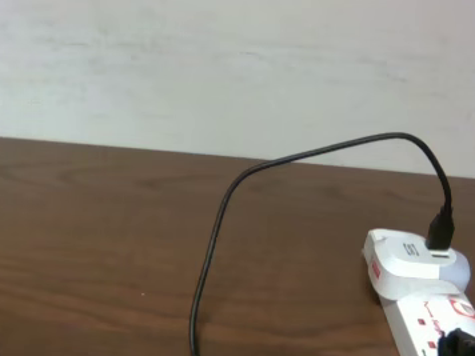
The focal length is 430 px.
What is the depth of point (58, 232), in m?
0.43
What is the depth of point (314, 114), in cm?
57.9
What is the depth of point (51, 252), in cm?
40.4
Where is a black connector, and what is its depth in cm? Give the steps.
Position in the image: (439, 236)
Edge pixels: (436, 249), (448, 207)
Size in the image = sqrt((448 - 436)**2 + (249 - 207)**2) = 44 px
Actual size ~ 3.4 cm
Distance = focal length * actual size / size in the image = 430 * 3.4 / 44 = 33.2 cm
